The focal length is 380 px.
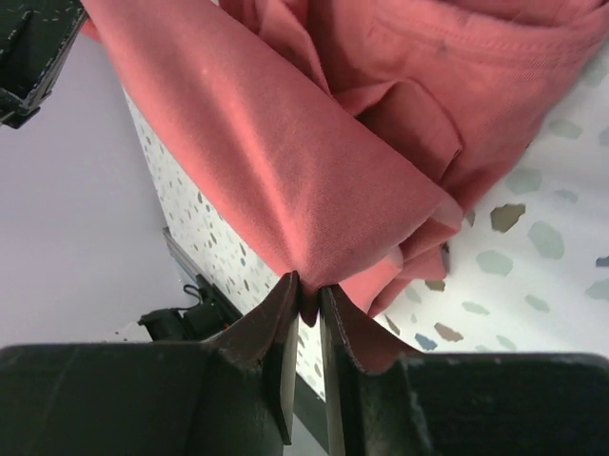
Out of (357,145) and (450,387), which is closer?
(450,387)

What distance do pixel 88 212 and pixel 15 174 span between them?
134mm

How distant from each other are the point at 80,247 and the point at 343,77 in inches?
29.92

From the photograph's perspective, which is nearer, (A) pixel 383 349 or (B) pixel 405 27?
(A) pixel 383 349

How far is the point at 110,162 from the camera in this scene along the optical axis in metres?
0.734

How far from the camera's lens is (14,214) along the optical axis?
0.679m

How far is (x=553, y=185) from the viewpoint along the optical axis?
15.2 centimetres

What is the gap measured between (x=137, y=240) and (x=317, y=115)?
0.785 meters

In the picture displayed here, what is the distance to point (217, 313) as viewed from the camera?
665 mm

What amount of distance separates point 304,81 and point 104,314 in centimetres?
88.1

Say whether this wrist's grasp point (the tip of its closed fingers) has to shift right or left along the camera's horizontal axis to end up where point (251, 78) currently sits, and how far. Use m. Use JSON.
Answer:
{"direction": "left", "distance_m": 0.026}

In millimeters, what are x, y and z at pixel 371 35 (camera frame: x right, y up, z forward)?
(29, 97, 181)

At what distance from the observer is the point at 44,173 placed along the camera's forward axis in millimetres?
678

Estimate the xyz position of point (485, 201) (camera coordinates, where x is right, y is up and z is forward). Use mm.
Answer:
(84, 16, 180)

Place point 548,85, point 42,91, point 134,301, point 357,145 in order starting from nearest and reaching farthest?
point 548,85
point 357,145
point 42,91
point 134,301

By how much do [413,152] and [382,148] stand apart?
0.034 meters

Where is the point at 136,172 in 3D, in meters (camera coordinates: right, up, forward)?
(-0.363, 0.127, 0.769)

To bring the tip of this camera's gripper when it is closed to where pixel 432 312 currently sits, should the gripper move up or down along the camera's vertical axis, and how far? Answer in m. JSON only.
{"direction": "down", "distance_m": 0.033}

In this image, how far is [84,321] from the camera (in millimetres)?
843

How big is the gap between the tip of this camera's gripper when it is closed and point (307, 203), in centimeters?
3.0

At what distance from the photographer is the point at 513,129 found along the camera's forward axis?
0.145 m

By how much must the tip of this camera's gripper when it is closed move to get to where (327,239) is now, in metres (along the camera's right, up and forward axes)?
(0.007, 0.016, -0.013)

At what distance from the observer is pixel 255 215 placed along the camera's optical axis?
155 mm

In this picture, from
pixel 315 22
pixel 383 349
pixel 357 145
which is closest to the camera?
pixel 383 349

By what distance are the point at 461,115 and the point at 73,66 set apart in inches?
27.99

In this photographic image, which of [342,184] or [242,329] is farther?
[342,184]

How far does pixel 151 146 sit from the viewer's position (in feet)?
2.191
